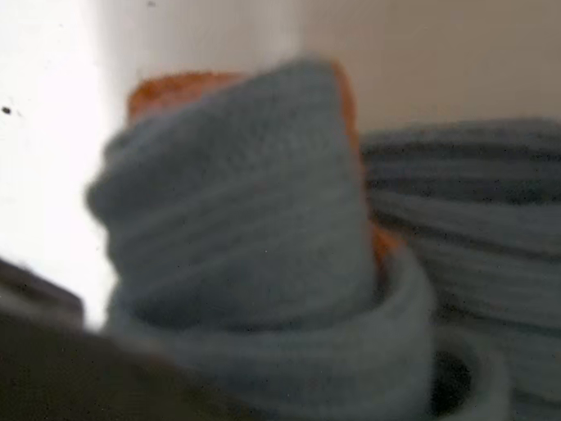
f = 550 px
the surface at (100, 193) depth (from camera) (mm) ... 61
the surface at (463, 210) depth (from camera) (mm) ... 77
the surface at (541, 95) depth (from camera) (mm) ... 74
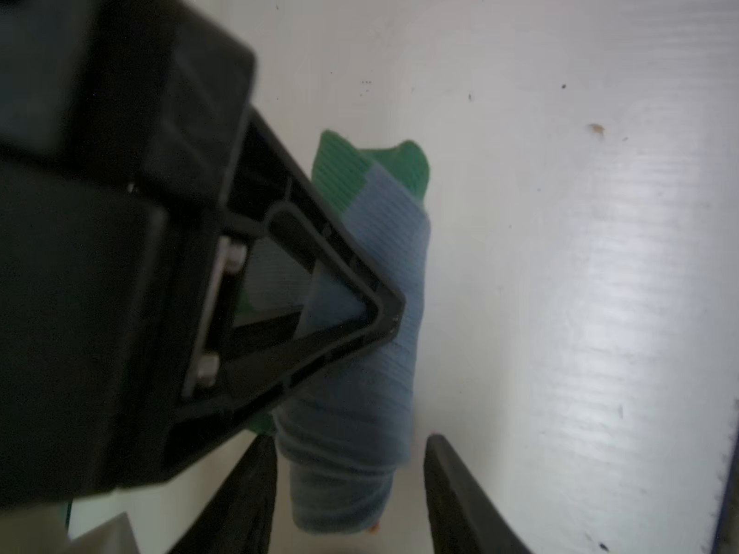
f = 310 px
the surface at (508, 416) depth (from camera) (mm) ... 121
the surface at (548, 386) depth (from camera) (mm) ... 117
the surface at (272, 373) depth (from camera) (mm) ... 69
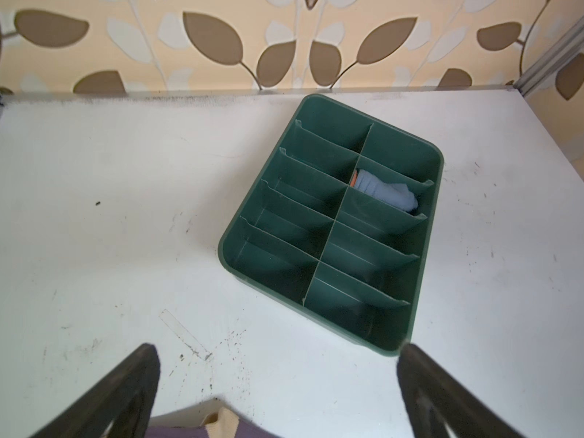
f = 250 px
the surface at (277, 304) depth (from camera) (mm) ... 345
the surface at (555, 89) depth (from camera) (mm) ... 616
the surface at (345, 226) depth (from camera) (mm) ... 337
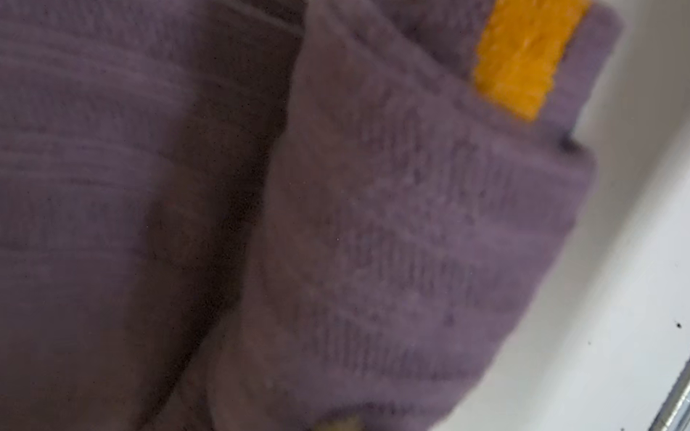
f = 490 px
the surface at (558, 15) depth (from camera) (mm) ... 60
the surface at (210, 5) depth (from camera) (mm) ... 72
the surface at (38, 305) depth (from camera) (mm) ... 80
